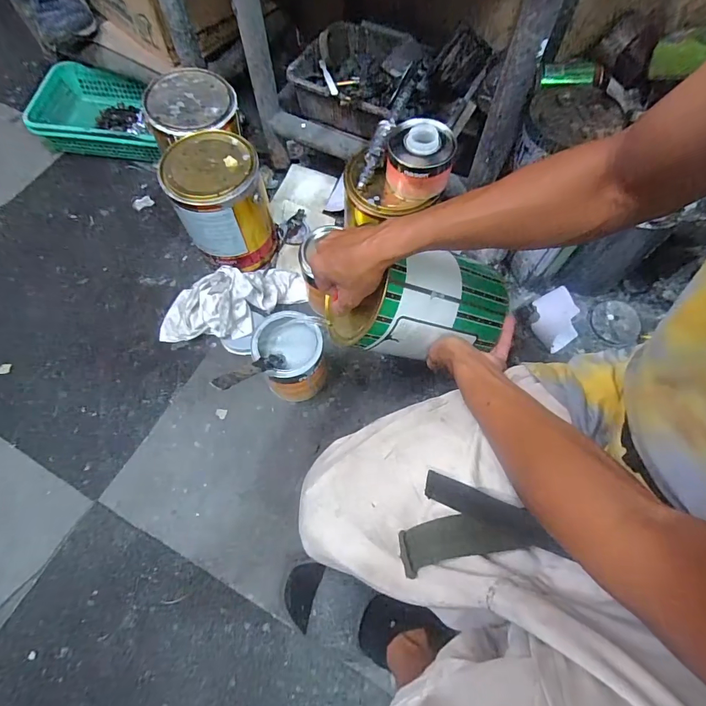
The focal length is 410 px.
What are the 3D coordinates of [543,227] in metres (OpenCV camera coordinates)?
(0.181, -0.119, 0.388)

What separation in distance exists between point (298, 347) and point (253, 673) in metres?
0.458

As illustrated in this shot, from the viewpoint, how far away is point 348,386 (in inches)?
28.24

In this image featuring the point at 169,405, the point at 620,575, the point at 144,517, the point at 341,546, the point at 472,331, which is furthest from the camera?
the point at 169,405

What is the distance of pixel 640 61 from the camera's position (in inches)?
28.40

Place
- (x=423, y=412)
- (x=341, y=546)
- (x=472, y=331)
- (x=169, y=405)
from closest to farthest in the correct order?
1. (x=341, y=546)
2. (x=423, y=412)
3. (x=472, y=331)
4. (x=169, y=405)

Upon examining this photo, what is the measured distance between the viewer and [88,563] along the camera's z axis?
1.987 ft

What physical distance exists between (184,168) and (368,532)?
62.2 cm

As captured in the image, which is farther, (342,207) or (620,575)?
(342,207)

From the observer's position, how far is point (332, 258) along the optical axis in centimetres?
46.2

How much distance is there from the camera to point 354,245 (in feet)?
1.467

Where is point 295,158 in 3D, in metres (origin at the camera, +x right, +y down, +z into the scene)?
(-0.134, -0.454, 0.951)

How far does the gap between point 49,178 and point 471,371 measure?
972 mm

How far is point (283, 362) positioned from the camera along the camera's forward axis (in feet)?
2.078

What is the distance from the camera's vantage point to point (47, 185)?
86.7 centimetres

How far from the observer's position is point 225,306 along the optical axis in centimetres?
71.5

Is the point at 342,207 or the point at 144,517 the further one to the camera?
the point at 342,207

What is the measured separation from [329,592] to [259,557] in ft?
0.419

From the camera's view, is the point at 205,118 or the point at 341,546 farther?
the point at 205,118

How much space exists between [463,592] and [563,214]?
1.101 feet

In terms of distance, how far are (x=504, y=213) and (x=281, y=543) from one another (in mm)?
546

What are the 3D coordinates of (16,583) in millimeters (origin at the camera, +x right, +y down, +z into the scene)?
(-483, 331, 586)

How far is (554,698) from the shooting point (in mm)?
201
